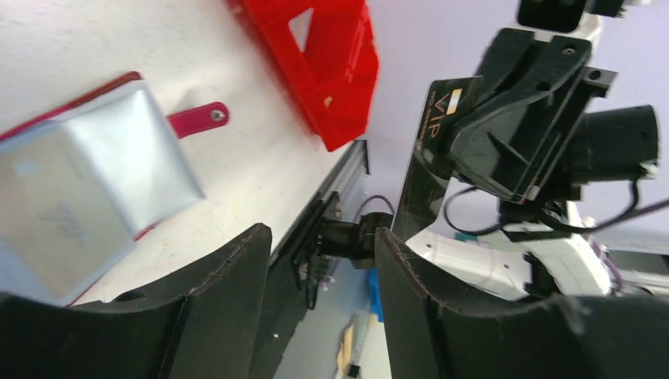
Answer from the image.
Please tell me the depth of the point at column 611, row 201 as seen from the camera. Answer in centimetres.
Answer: 68.5
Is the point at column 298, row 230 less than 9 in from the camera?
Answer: No
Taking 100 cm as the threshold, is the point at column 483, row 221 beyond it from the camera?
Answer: No
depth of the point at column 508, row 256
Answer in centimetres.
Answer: 51.5
